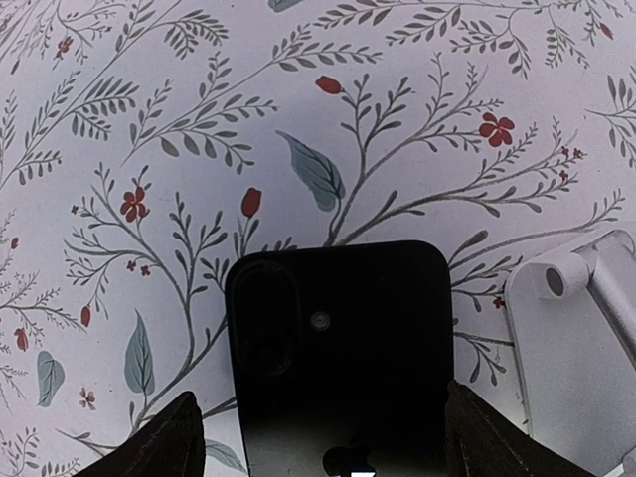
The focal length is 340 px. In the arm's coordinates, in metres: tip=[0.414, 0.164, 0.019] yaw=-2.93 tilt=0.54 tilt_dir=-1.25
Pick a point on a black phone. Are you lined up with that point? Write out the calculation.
Black phone: at (341, 330)
Going straight down, the gripper lands at: (324, 403)
Gap right in the image ≈ 0.006 m
Gap up in the image ≈ 0.024 m
Image right, in the arm's axes = (cos(yaw), sin(yaw)) = (cos(-2.93), sin(-2.93)) = (-0.978, -0.210)
Image up, in the arm's axes = (-sin(yaw), cos(yaw)) = (0.210, -0.978)
Move = gap right × image right + gap up × image up = 0.006 × (-0.978, -0.210) + 0.024 × (0.210, -0.978) = (-0.001, -0.025) m
Goal = tip + move = (0.414, 0.164) + (-0.001, -0.025) = (0.413, 0.139) m
Length of the move = √((-0.001)² + (-0.025)²) = 0.025 m
Lined up (within 0.02 m)? 0.025 ≥ 0.02, so no
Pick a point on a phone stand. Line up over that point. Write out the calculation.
Phone stand: at (583, 387)
Going straight down, the gripper lands at: (324, 403)
Gap right in the image ≈ 0.101 m
Gap up in the image ≈ -0.009 m (as if seen from straight overhead; perspective puts the point's pixel above the landing spot)
Image right, in the arm's axes = (cos(yaw), sin(yaw)) = (cos(-2.93), sin(-2.93)) = (-0.978, -0.210)
Image up, in the arm's axes = (-sin(yaw), cos(yaw)) = (0.210, -0.978)
Move = gap right × image right + gap up × image up = 0.101 × (-0.978, -0.210) + (-0.009) × (0.210, -0.978) = (-0.101, -0.012) m
Goal = tip + move = (0.414, 0.164) + (-0.101, -0.012) = (0.313, 0.152) m
Length of the move = √((-0.101)² + (-0.012)²) = 0.102 m
Lined up before the move (within 0.02 m)? 0.102 ≥ 0.02, so no
